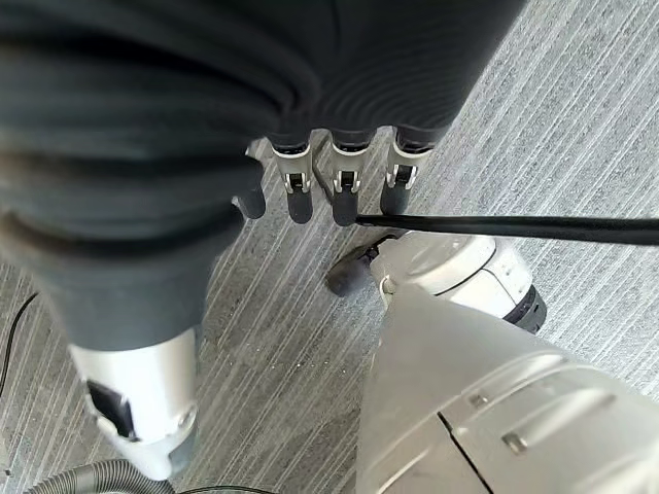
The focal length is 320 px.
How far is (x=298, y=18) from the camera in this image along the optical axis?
0.05 m

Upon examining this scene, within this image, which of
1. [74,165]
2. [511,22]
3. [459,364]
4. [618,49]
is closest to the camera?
[74,165]

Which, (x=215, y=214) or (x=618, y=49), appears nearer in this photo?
(x=215, y=214)

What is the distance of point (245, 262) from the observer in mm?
609

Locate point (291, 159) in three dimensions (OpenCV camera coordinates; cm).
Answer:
(-1.1, -5.1, 15.5)

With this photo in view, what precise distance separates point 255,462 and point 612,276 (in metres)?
0.77

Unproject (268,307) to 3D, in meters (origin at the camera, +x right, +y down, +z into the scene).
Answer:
(-0.089, 0.081, 0.624)

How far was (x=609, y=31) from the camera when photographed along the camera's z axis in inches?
18.22

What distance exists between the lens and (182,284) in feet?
0.20

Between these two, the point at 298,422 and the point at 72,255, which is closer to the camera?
the point at 72,255

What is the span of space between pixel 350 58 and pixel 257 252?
0.55m

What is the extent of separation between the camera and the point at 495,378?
13.9 centimetres

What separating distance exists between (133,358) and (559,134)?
0.65m

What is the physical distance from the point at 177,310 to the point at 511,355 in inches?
5.81

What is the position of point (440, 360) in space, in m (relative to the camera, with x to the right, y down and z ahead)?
(0.065, 0.049, 0.168)

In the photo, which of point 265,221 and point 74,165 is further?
point 265,221

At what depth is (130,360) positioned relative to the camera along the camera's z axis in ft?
0.22

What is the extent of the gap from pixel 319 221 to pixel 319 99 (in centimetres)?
50.1

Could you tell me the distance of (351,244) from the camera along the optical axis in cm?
57.6

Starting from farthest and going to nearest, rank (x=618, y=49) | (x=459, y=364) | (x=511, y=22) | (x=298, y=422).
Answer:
(x=298, y=422) > (x=618, y=49) > (x=459, y=364) > (x=511, y=22)

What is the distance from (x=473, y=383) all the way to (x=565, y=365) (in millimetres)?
37

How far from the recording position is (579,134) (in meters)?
0.50

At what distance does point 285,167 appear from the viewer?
0.537 feet
